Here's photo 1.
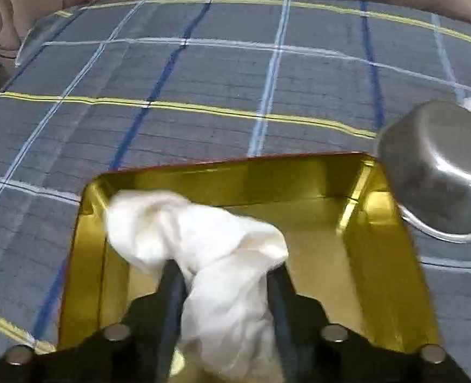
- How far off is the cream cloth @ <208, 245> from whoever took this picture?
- 4.6 inches
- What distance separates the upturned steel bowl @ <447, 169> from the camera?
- 7.5 inches
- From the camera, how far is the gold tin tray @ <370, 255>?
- 7.2 inches
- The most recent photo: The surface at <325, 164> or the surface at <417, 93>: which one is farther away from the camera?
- The surface at <417, 93>
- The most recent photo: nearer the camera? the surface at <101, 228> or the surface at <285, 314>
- The surface at <285, 314>
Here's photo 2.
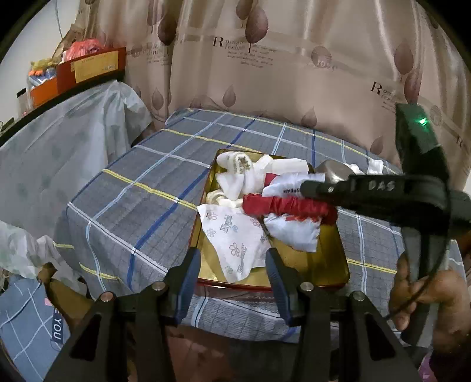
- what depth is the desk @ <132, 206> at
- 10.1 inches
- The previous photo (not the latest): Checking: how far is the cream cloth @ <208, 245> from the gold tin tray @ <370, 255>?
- 4.4 inches
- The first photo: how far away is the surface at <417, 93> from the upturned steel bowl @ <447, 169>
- 5.3 inches
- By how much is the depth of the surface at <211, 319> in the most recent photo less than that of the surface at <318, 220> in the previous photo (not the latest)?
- 1.8 inches
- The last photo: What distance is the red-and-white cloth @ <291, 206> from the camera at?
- 7.1 inches
